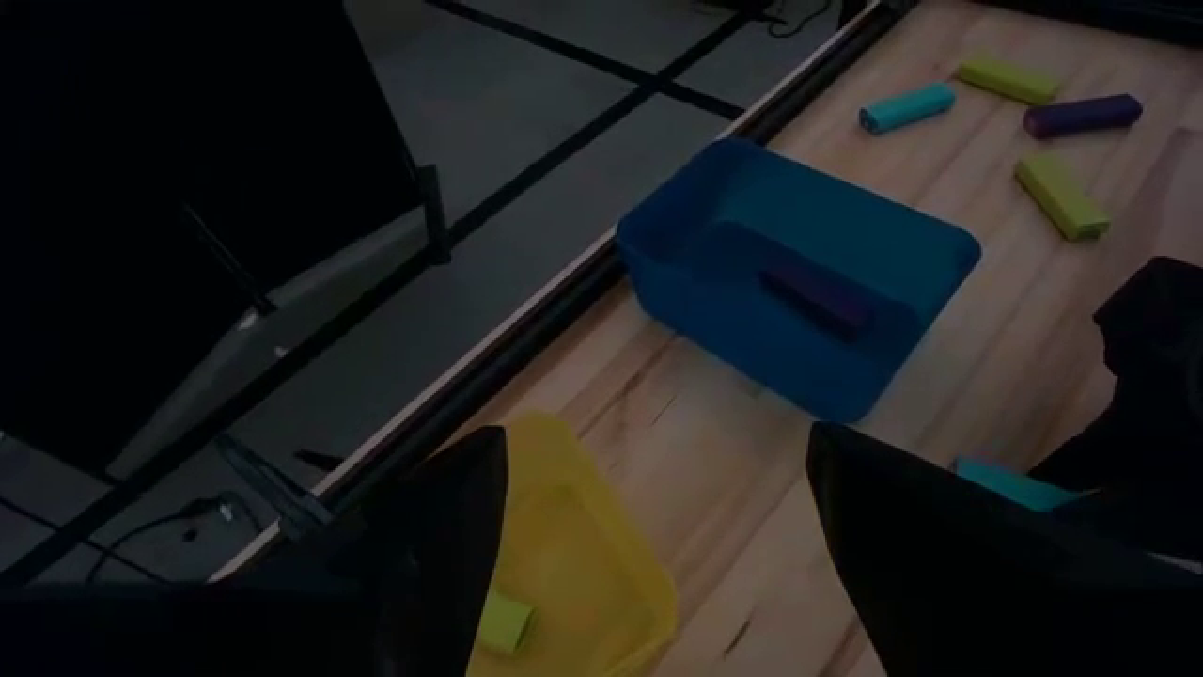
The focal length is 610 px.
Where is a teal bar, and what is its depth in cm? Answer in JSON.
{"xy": [905, 110], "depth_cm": 49.9}
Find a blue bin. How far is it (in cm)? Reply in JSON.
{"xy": [749, 222], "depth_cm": 45.3}
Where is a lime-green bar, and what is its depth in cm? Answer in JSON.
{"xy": [1042, 172], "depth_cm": 43.9}
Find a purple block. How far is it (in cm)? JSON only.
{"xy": [1113, 111], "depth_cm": 46.6}
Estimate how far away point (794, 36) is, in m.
2.169
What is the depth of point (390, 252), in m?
1.757
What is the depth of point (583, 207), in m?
1.770
